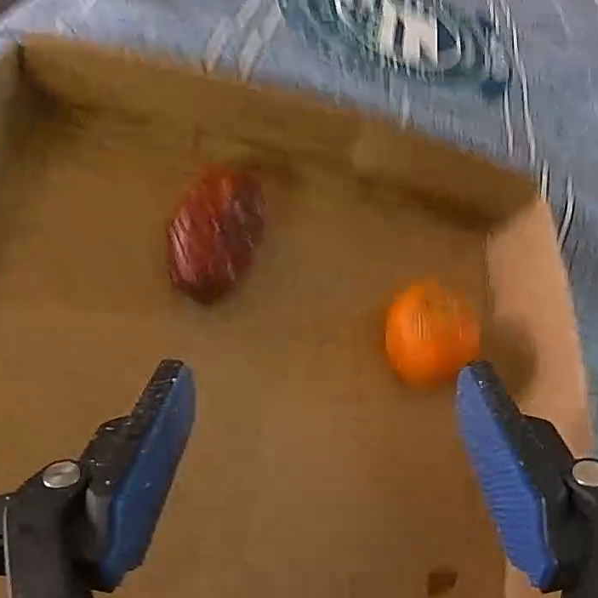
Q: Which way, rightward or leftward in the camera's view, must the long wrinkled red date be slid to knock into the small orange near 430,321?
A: rightward
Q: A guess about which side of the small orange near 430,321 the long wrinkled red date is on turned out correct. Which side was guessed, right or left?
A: left
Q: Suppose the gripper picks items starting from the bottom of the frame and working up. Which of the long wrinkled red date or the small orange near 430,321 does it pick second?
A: the long wrinkled red date
